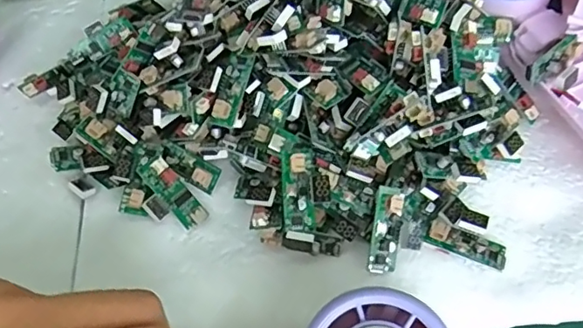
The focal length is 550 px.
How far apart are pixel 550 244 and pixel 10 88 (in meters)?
0.308

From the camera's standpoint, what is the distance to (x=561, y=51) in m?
0.279

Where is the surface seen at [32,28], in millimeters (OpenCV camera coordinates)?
(-165, -86, 352)

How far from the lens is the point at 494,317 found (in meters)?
0.248

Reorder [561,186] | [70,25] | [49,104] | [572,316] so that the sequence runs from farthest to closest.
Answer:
[70,25] > [49,104] > [561,186] > [572,316]

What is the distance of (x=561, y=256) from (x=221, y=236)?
0.161m

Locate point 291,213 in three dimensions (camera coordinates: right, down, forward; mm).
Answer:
(0, 22, 252)

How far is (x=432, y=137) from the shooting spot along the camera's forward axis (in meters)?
0.271

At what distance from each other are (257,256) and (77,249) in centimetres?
9.0

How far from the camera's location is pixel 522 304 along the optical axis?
0.249 metres

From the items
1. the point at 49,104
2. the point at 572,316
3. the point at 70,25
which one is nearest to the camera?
the point at 572,316

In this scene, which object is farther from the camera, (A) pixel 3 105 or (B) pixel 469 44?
(A) pixel 3 105

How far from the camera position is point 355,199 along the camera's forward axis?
261mm

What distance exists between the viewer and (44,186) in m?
0.290

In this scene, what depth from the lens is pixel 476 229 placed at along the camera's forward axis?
0.255 meters

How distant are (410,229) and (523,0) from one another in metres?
0.136

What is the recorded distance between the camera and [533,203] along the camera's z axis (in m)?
0.273

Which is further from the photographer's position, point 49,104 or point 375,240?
point 49,104

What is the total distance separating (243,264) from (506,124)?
14.7 centimetres

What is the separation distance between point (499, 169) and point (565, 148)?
39 millimetres

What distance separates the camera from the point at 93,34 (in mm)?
320

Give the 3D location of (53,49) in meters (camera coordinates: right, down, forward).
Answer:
(-0.149, -0.072, 0.346)
